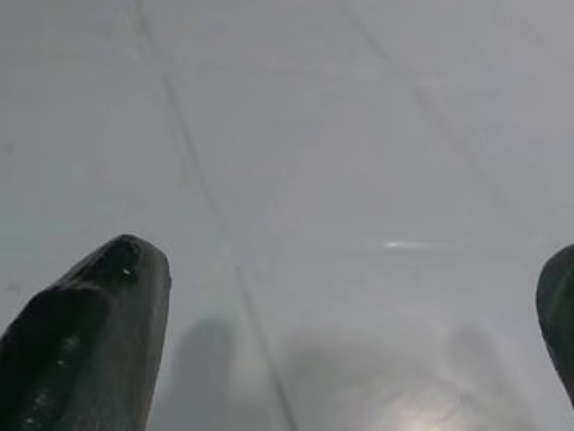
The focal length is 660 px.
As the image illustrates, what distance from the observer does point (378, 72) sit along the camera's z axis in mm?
294

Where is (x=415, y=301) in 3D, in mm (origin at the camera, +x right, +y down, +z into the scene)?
(37, 25, 190)

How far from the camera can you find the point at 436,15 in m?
0.36

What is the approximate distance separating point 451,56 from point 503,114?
51mm

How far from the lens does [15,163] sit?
204 millimetres

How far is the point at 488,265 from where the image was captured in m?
0.21

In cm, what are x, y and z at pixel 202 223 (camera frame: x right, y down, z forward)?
(-2.5, 0.2, 19.9)

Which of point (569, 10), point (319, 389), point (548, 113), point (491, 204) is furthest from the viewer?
point (569, 10)

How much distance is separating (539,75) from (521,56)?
0.062ft

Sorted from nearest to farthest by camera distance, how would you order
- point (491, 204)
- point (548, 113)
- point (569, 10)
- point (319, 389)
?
1. point (319, 389)
2. point (491, 204)
3. point (548, 113)
4. point (569, 10)

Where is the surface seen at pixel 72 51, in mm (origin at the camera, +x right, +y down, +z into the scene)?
(-84, -64, 260)

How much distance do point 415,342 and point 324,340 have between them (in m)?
0.03

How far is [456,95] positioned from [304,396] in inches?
7.04

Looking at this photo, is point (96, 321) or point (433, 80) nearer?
point (96, 321)

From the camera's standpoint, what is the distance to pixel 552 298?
0.334 feet

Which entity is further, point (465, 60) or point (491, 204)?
point (465, 60)

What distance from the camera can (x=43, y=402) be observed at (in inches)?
2.42

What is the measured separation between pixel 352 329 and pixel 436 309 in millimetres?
28

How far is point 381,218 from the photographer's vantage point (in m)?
0.22

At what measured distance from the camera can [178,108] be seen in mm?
243

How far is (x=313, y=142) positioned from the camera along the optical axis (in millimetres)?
243

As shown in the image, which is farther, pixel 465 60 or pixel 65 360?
pixel 465 60

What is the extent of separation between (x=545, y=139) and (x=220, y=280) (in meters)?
0.17
